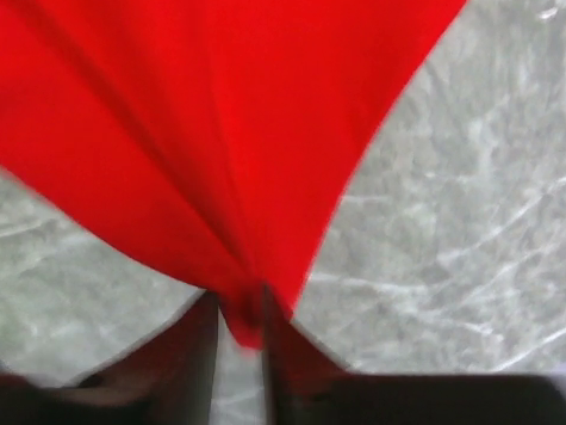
Q: Say the depth of the surface at (107,77). I need it in meters. Return JSON.
A: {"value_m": 0.160}
Q: how far away is the surface at (346,139) from the camera in this shot
I need it in meters. Return JSON.
A: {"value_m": 0.199}
Q: Estimate the camera's range to the surface at (19,7). I need it in meters. Return JSON.
A: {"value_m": 0.144}
